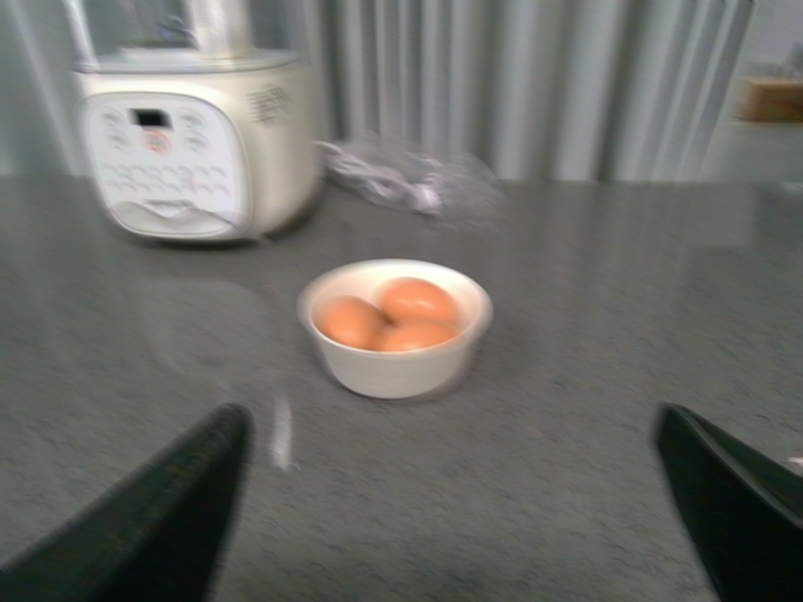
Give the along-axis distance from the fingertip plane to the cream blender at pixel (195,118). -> 37.2cm.
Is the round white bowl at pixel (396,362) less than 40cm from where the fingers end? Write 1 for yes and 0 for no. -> 1
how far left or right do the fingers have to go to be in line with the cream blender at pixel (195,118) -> Left by 18.8cm.
